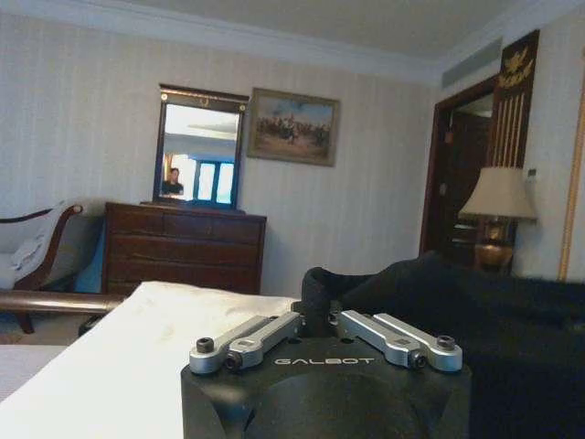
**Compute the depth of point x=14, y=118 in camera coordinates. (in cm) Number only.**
286

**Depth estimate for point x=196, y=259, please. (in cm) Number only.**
268

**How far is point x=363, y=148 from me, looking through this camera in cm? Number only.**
340

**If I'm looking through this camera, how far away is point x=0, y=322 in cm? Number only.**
230

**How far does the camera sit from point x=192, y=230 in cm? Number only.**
267

